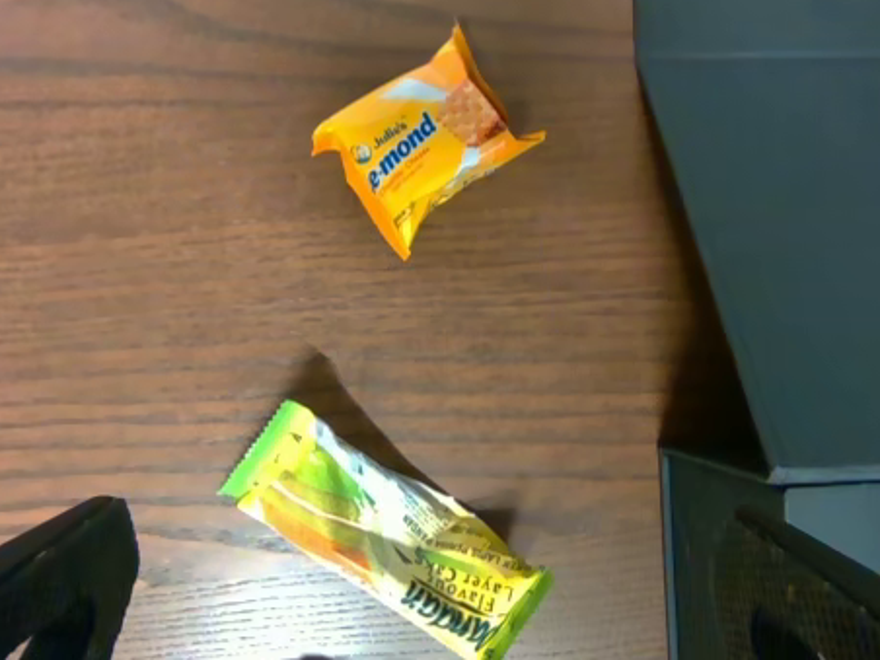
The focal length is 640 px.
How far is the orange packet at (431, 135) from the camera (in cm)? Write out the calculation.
Real size ≈ 6.7 cm
Edge pixels: (356, 197), (490, 87)
Apparent size = √((490 - 356)² + (197 - 87)²) = 173 px
Depth = focal length × real size / apparent size = 640 × 6.7 / 173 = 24.8 cm
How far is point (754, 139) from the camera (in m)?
0.24
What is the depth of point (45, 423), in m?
0.25
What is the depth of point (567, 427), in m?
0.26
